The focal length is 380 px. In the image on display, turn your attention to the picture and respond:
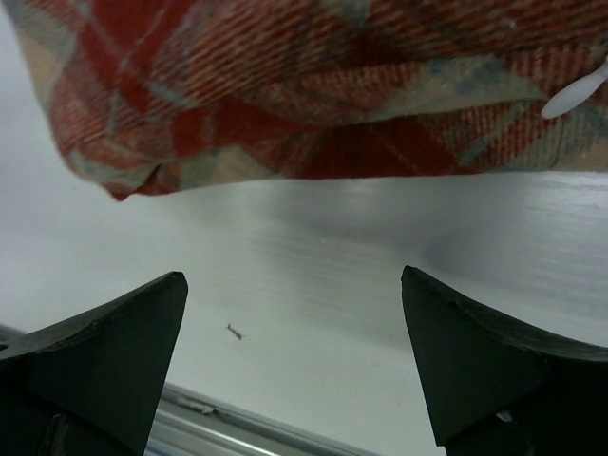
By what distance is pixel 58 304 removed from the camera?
27.3 centimetres

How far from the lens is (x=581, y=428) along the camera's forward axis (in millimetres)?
57

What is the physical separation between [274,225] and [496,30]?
4.88 inches

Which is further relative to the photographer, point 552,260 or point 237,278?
point 237,278

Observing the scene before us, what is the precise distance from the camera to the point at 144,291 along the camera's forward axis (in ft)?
0.38

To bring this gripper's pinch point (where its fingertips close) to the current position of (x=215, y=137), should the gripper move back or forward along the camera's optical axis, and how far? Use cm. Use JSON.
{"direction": "back", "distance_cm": 3.5}

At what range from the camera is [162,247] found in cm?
21.0

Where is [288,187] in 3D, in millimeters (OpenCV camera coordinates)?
(-7, -17, 165)

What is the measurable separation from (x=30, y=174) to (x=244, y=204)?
0.15 meters

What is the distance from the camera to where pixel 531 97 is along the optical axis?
0.08 m

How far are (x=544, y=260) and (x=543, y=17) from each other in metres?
0.10

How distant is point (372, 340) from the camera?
0.18 m

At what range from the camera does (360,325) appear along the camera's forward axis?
7.15 inches

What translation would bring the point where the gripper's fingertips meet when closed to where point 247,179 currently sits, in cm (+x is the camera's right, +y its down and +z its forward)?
(-1.8, -3.8, 0.0)

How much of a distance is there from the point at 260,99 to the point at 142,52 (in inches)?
1.47

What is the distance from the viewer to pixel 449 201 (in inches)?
5.57

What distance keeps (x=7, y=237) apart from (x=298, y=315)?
0.22m

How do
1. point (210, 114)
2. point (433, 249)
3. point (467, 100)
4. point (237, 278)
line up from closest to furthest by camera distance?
1. point (467, 100)
2. point (210, 114)
3. point (433, 249)
4. point (237, 278)

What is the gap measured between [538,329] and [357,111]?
0.07m

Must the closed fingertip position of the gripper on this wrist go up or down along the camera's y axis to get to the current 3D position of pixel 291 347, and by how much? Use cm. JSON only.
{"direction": "down", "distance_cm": 4.7}

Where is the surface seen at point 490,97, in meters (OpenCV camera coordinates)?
(0.042, -0.029, 0.083)

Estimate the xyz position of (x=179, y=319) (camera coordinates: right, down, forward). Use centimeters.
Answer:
(-4.8, 3.6, 14.2)

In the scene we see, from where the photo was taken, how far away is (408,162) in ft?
0.40

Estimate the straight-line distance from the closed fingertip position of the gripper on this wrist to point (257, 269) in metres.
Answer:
0.05

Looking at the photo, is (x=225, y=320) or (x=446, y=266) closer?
(x=446, y=266)

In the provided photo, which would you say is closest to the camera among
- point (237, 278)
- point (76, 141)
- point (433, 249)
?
point (76, 141)

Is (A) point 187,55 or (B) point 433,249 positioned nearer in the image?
(A) point 187,55
